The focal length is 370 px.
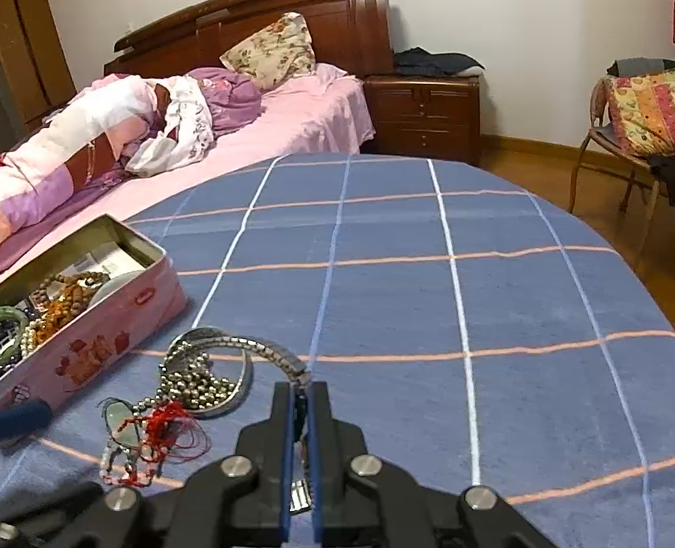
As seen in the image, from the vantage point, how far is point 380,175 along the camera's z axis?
382mm

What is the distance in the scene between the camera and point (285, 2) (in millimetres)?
1550

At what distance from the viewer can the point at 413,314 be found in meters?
0.235

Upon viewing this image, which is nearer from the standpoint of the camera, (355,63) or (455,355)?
(455,355)

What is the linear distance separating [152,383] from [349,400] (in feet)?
0.421

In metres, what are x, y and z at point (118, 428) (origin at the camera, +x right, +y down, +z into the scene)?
(-0.129, 0.092, 0.180)

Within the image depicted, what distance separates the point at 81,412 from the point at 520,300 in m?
0.306

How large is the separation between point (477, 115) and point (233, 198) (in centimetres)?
146.1

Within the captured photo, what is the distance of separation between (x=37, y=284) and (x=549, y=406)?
432mm

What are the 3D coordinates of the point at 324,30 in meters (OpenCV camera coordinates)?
(-0.030, -1.212, 1.567)

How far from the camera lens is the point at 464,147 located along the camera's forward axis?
1.596m

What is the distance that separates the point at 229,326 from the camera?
0.249 m

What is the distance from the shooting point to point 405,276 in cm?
26.3

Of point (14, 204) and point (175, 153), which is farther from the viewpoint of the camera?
point (175, 153)

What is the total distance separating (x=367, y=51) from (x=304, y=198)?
1.585 meters

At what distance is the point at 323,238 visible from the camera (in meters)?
0.312

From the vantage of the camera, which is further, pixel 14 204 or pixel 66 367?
pixel 14 204

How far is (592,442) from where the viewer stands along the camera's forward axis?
141 mm

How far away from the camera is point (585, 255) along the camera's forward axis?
0.802 feet

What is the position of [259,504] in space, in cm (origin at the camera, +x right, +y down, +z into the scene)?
(-1.5, 4.7, 6.5)

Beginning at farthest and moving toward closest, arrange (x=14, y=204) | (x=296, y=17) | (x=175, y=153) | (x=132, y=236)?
(x=296, y=17), (x=175, y=153), (x=14, y=204), (x=132, y=236)

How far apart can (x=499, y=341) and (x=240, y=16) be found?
215.5 cm

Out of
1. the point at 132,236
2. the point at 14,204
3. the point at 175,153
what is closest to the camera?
the point at 132,236
